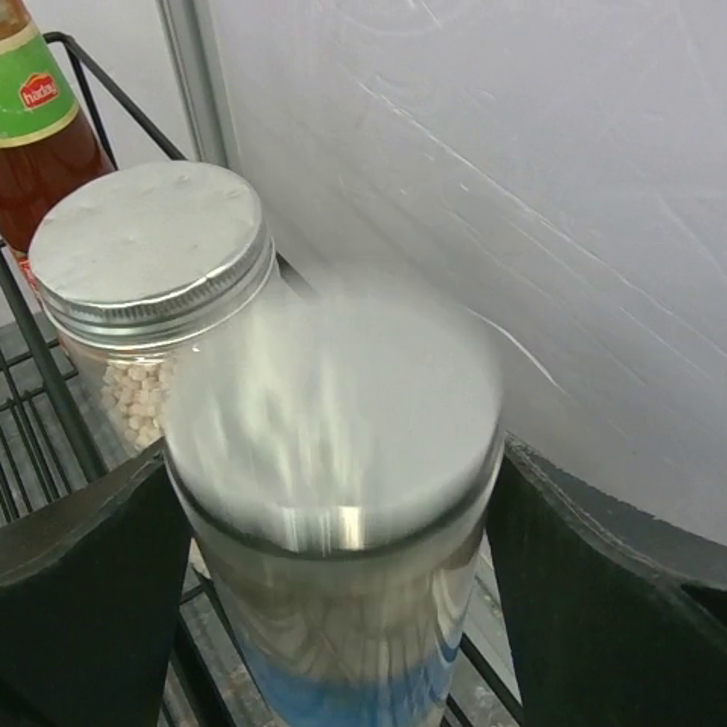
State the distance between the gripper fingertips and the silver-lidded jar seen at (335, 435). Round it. 4 centimetres
